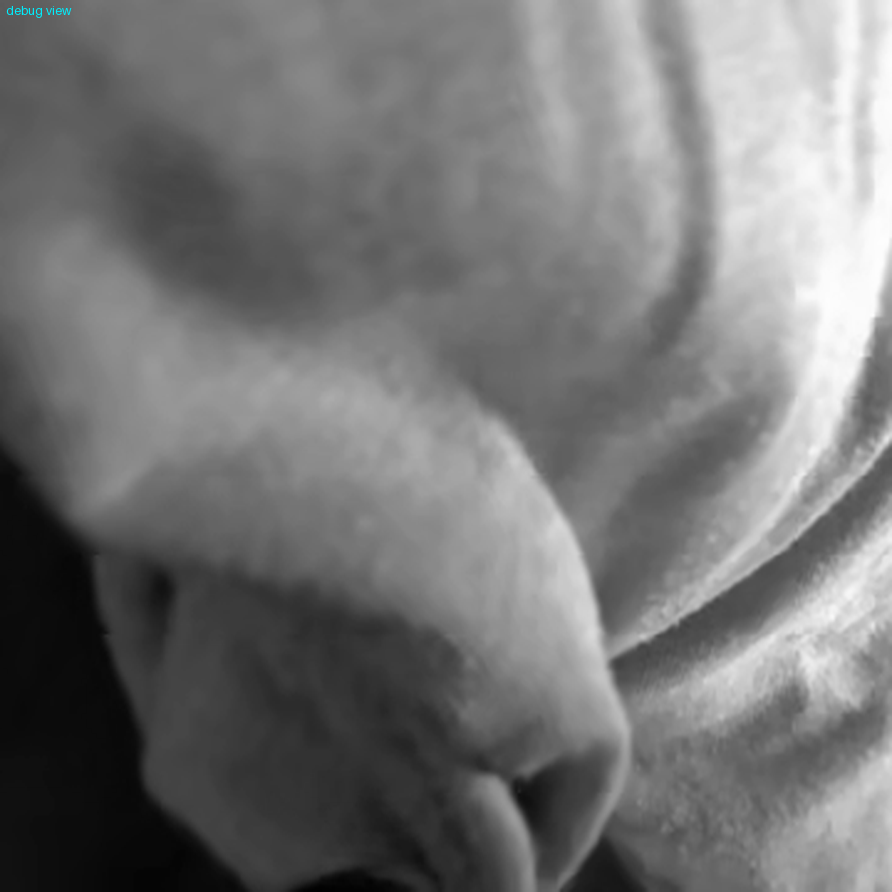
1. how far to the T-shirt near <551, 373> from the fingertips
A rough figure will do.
about 4 cm
